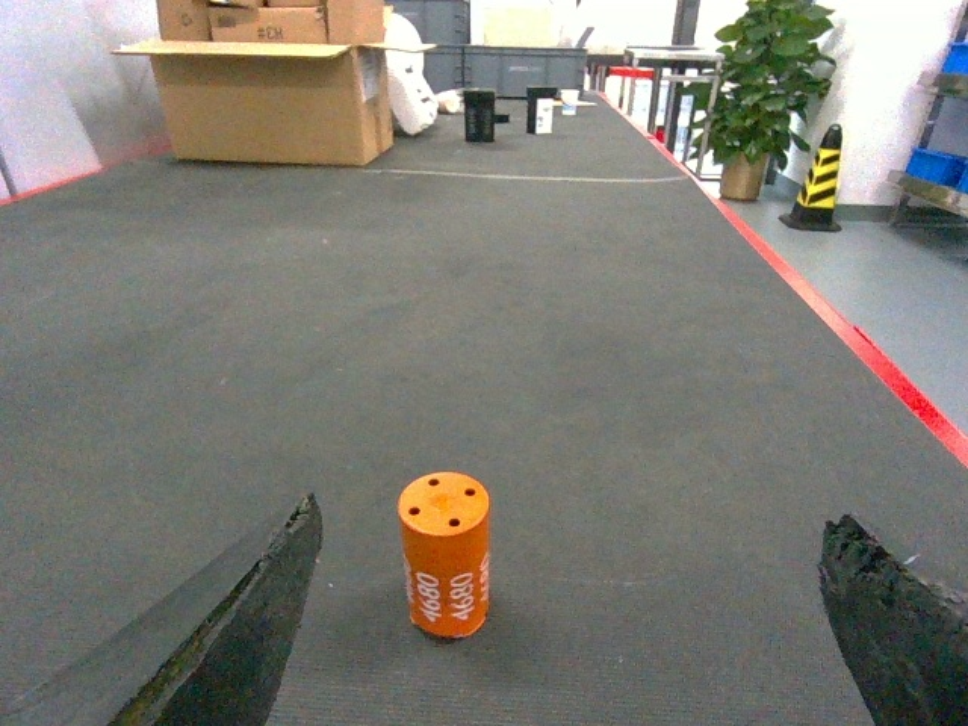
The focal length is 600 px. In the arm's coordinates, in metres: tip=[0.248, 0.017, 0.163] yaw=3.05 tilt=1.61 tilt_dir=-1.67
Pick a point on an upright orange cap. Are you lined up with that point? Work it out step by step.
Upright orange cap: pixel (445, 552)
Spot straight below the gripper: below the image
Gap right in the image ~ -0.033 m
Gap up in the image ~ 0.137 m
Image right, in the arm's axes = (cos(yaw), sin(yaw)) = (cos(3.05), sin(3.05)) = (-0.996, 0.091)
Image up, in the arm's axes = (-sin(yaw), cos(yaw)) = (-0.091, -0.996)
Move = gap right * image right + gap up * image up = -0.033 * (-0.996, 0.091) + 0.137 * (-0.091, -0.996) = (0.020, -0.139) m
Goal = tip + move = (0.248, 0.017) + (0.020, -0.139) = (0.268, -0.122) m
Length of the move = sqrt(0.020**2 + (-0.139)**2) = 0.140 m
Lined up (within 0.02 m)? 0.140 >= 0.02, so no
